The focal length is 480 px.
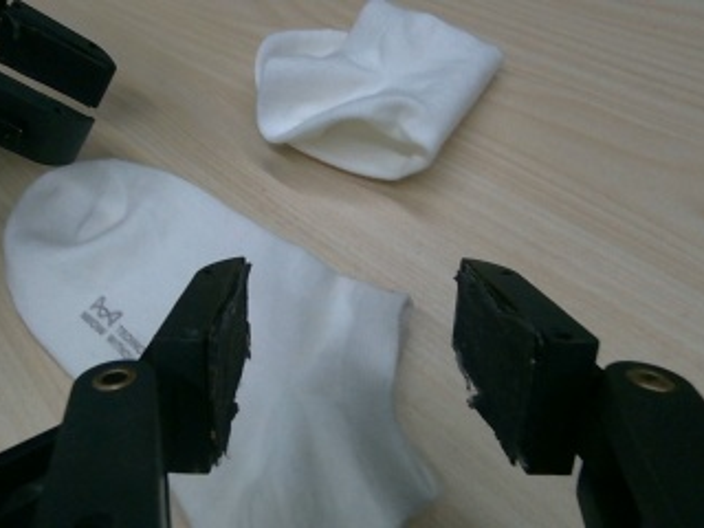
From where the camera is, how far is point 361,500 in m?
0.129

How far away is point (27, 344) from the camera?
157 millimetres

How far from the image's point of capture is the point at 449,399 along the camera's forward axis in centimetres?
14.5

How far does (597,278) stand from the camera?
165 mm

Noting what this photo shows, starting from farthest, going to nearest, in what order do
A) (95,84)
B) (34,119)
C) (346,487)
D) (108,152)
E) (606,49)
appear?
1. (606,49)
2. (108,152)
3. (95,84)
4. (34,119)
5. (346,487)

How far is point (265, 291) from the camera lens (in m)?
0.162

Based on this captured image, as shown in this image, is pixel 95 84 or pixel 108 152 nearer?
pixel 95 84

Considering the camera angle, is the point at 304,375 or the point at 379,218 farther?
the point at 379,218

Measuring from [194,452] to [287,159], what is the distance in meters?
0.145

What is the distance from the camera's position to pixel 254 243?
0.173 meters

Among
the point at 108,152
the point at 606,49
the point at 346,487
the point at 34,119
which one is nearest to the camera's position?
the point at 346,487

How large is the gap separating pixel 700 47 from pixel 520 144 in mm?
102

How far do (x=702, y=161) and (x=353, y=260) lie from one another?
137 mm

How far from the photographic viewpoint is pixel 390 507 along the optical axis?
13.0cm

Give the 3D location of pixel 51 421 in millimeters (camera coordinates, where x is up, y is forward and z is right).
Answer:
(-50, 143, -95)

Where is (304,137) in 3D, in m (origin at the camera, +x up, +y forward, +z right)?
(0.049, 0.183, -0.019)

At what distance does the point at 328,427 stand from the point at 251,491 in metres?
0.027

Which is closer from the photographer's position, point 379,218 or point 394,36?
point 379,218

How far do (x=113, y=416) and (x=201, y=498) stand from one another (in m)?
0.086

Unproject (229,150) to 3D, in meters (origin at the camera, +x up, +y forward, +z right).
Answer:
(0.048, 0.200, -0.052)

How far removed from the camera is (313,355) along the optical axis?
0.497 ft

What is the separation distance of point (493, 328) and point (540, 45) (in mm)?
195

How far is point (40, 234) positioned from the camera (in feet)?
0.592
